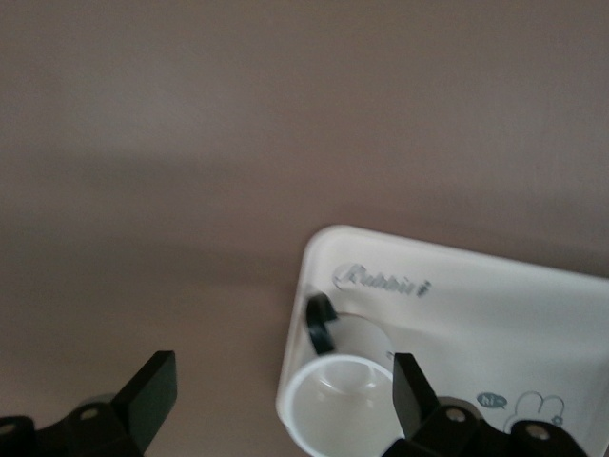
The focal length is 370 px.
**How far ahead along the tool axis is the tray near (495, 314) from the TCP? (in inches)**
Still 6.6 inches.

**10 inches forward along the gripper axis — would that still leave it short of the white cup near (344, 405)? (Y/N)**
N

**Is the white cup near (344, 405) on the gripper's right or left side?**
That's right.

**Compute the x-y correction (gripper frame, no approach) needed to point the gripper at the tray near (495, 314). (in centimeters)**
Move 18.1 centimeters to the right and 2.7 centimeters down.

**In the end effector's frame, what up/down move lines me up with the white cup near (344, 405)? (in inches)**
It's 4.6 inches down.

